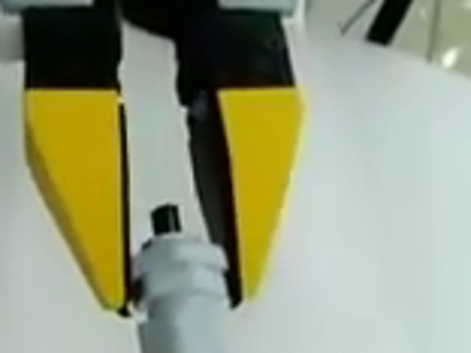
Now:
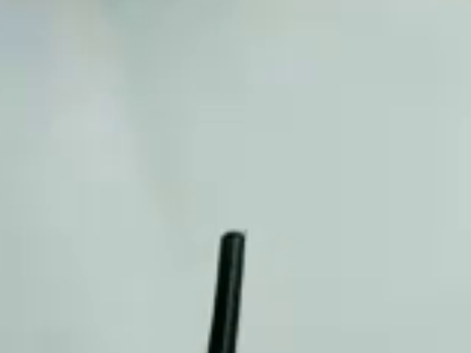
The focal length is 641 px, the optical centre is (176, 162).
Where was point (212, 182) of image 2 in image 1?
[417, 253]
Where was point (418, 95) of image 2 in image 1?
out of view
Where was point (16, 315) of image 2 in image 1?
[312, 325]
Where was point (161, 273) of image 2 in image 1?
[392, 311]
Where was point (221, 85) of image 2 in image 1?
[417, 180]
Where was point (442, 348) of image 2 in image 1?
out of view
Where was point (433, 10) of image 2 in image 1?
out of view
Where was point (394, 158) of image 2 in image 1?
out of view
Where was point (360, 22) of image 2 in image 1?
out of view
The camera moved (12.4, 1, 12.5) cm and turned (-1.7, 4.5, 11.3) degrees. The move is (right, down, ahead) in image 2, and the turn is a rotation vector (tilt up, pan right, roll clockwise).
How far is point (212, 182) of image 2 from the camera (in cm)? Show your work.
In image 1: (417, 253)
Lens distortion: too large to triangulate
Estimated depth ≈ 30.7 cm
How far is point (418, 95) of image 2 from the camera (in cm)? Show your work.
In image 1: out of view, so can't triangulate
Estimated depth ≈ 41.8 cm
